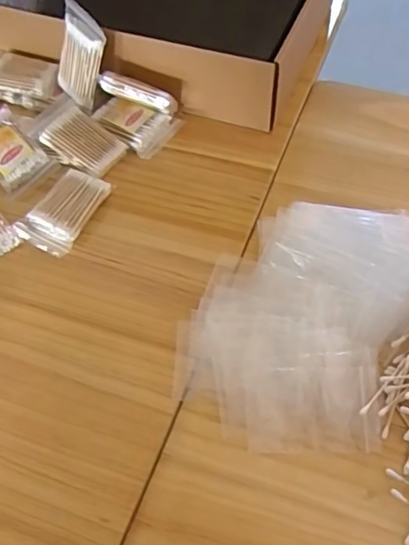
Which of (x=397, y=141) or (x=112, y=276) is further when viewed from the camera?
(x=397, y=141)

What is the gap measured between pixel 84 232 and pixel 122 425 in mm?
196

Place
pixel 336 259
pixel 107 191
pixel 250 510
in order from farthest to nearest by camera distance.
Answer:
pixel 107 191 → pixel 336 259 → pixel 250 510

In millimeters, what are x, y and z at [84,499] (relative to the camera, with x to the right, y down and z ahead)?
(-89, 168, 364)

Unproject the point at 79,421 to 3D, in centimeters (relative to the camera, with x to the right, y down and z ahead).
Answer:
(-9.9, 11.9, 39.8)

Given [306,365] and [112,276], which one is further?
[112,276]

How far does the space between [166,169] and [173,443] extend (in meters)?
0.288

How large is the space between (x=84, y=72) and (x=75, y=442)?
0.378 metres

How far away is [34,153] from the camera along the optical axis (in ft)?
1.778

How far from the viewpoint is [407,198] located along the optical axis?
518mm

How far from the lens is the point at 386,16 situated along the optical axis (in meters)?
1.448

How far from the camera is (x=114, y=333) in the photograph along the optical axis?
1.485 feet

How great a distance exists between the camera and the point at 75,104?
575 mm

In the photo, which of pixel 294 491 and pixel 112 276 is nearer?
pixel 294 491

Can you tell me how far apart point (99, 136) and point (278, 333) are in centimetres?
28.9

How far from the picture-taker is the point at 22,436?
15.41 inches

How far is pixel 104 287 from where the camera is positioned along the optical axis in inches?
18.70

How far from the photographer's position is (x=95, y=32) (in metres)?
0.532

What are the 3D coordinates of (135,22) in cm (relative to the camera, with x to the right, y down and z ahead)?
(-7.1, -25.7, 56.8)

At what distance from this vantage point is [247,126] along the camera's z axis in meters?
0.573

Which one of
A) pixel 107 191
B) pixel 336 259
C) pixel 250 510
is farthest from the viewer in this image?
pixel 107 191

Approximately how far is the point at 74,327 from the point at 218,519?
0.205 meters
